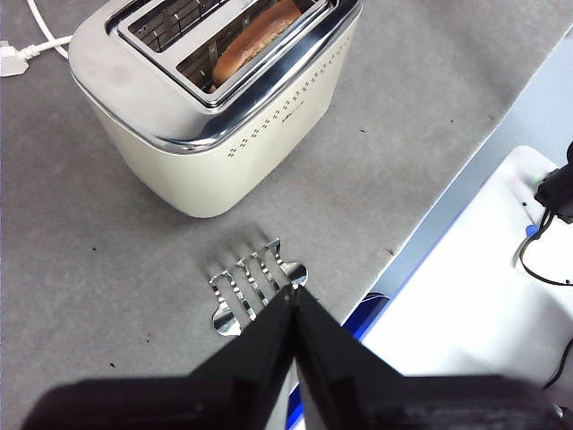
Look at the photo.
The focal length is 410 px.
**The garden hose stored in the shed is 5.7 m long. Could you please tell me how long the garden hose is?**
The garden hose is 5.7 m long.

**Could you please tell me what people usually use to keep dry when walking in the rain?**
People usually use an umbrella or a raincoat to keep dry in the rain.

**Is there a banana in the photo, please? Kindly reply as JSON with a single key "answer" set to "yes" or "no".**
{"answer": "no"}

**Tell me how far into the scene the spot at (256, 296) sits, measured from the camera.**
about 44.8 cm

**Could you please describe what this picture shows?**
A cream and silver toaster with a piece of bread in one slot sits on a grey surface, with a shiny metal object made of twisted bars in front of it and a dark gripper at the bottom edge.

